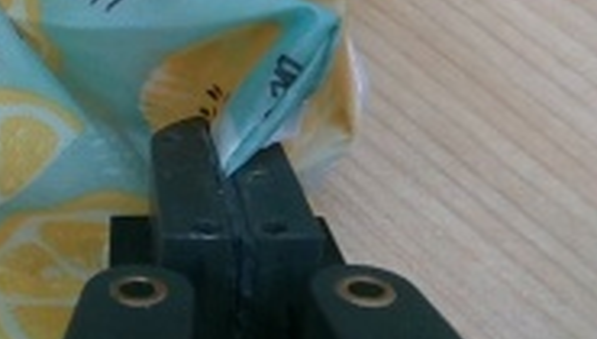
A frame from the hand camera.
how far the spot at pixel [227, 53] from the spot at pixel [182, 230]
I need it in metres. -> about 0.029 m
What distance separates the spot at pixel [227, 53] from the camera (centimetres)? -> about 9.5 cm
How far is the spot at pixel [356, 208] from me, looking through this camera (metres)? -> about 0.134 m
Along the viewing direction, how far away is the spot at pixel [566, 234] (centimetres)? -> about 14.2 cm
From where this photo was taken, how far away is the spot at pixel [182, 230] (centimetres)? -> about 7.6 cm
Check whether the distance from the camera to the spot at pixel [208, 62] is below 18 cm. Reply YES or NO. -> YES
